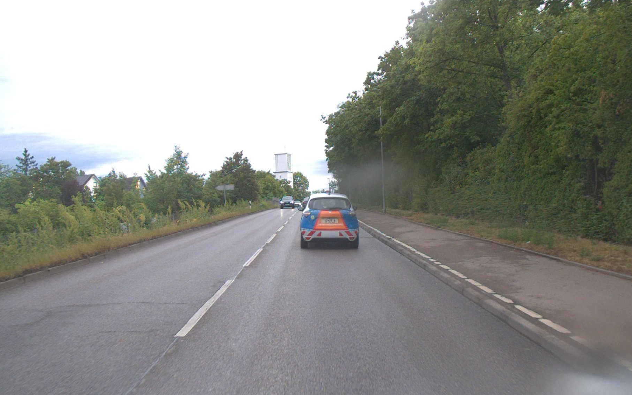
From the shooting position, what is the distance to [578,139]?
13758 millimetres

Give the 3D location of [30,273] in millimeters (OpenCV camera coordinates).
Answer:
(-5378, 1370, 10799)

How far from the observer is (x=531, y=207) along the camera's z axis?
17161 millimetres

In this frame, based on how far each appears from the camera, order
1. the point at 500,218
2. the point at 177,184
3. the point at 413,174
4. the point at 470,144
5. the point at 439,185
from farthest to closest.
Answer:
the point at 177,184
the point at 413,174
the point at 439,185
the point at 470,144
the point at 500,218

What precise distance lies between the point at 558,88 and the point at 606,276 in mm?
7406

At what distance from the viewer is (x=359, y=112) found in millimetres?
51469

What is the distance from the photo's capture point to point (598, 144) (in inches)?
561

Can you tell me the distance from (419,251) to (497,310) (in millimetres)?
6806

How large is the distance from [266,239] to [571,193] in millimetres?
9888

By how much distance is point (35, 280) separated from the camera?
1071 centimetres

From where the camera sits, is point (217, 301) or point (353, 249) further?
point (353, 249)

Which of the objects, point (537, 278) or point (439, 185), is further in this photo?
point (439, 185)

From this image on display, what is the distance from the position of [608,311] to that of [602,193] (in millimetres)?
7490

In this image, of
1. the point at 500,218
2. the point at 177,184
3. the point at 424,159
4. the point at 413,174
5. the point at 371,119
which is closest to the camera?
the point at 500,218

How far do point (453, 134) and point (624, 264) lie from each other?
16.9 meters

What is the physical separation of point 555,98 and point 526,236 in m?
3.44

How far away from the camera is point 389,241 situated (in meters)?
17.4

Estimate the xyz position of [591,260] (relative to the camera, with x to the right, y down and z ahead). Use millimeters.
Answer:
(4982, 1091, 10109)

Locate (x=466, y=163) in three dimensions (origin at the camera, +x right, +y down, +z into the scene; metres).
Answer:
(7.25, -1.55, 26.95)

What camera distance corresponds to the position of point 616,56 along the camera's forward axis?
40.0 ft

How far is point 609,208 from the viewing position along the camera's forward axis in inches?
499

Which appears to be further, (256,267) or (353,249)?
(353,249)

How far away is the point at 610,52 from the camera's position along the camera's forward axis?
12420 mm
